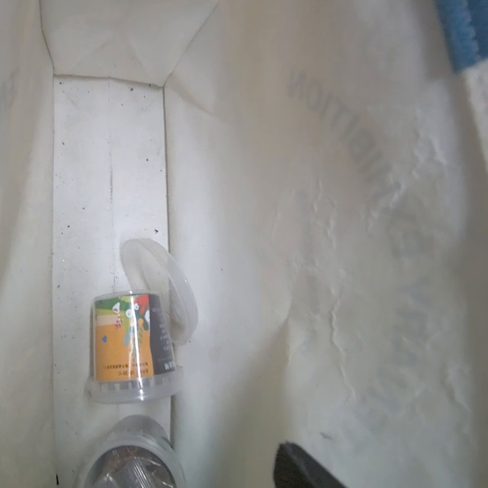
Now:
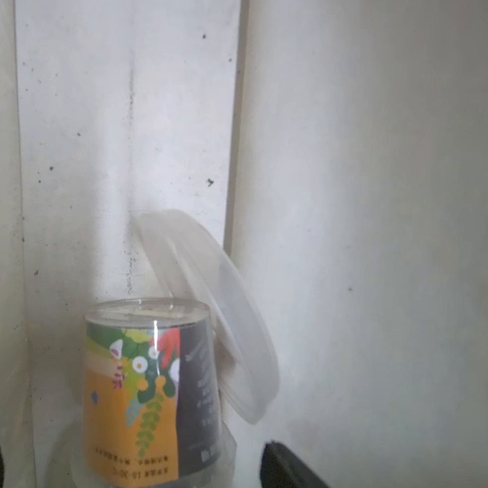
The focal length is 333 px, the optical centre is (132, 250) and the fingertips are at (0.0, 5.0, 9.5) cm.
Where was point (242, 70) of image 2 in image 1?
[168, 175]
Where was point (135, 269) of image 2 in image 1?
[117, 282]
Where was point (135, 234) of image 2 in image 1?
[117, 260]
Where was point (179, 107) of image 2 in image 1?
[137, 193]
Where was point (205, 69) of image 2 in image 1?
[148, 175]
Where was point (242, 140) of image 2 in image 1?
[170, 208]
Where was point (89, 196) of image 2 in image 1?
[89, 241]
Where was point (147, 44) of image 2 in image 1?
[118, 164]
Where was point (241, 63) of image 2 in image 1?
[167, 172]
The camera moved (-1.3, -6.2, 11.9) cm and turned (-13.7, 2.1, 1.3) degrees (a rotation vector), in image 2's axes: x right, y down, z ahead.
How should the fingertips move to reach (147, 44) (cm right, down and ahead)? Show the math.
Match in image 1: (118, 164)
Lens distortion: small, but non-square pixels can throw off triangulation
Estimated depth ≈ 15.5 cm
Right of the camera ≈ 0.7 cm
Down from the camera ≈ -9.0 cm
From the fingertips = (right, down, depth) − fingertips = (0.7, -9.0, 15.5) − (0.0, 5.0, 9.5) = (0.7, -14.0, 6.0) cm
Between the fingers? no
